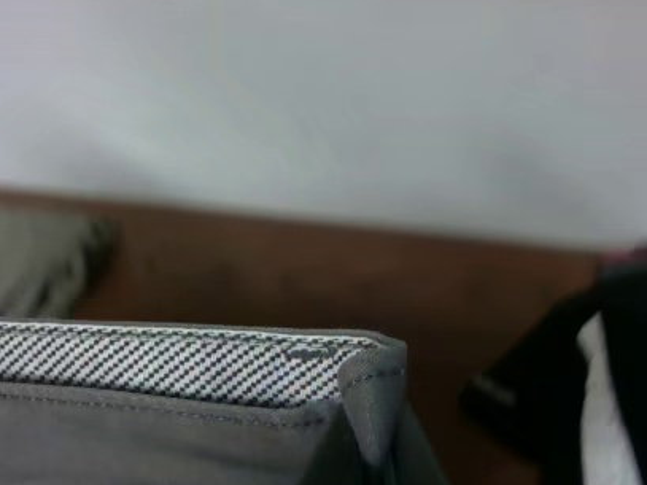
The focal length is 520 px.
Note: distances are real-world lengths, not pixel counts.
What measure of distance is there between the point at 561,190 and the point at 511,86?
15.8cm

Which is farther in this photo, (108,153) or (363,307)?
(108,153)

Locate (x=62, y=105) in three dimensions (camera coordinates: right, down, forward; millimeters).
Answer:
(-334, -176, 704)

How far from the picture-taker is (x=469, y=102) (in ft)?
1.757

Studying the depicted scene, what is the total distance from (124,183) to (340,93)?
15.47 inches

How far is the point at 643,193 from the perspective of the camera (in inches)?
22.22

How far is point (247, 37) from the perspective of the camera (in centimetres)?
55.0

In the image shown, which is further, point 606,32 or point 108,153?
point 108,153

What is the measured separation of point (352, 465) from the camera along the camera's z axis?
68 mm

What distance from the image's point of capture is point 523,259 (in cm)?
65.5

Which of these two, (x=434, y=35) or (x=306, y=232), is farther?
(x=306, y=232)

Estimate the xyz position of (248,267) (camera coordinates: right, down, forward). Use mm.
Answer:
(-99, 35, 713)

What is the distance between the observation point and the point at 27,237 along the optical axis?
738 mm

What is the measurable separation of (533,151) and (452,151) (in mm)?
91

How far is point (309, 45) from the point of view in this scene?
53.6cm

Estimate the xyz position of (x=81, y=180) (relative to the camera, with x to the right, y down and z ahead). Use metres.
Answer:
(-0.361, -0.093, 0.816)

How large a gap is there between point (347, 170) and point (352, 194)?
43 mm

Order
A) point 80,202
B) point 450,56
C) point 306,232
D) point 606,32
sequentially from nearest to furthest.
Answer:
point 606,32 < point 450,56 < point 306,232 < point 80,202

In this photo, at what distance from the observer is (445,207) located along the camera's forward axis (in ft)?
2.177

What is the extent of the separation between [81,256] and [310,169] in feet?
1.069

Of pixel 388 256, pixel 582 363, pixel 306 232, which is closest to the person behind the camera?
pixel 582 363

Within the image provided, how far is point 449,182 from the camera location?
2.069 ft

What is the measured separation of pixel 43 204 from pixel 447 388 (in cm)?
68.1
